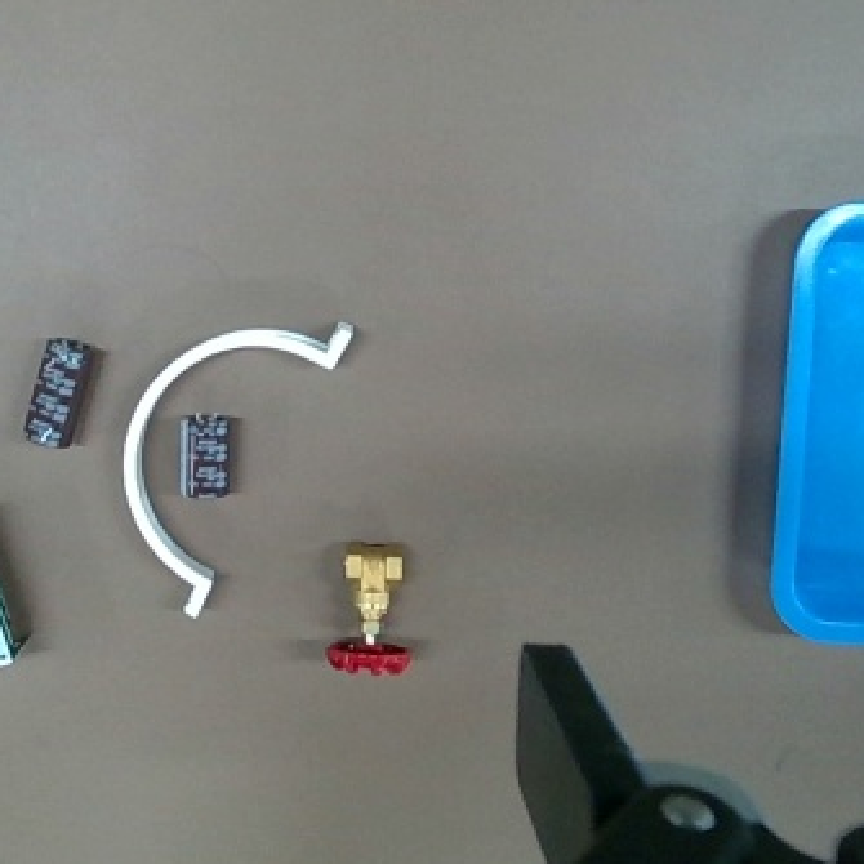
> Should the hand be moved left or right to match up with the white curved clamp?
Right
> In the camera on the hand, the white curved clamp is how much up or down from the gripper center line (m)?
Up 0.012 metres
> Tool tip moves 0.8 metres along its heading. Still short of the white curved clamp afterwards?
No
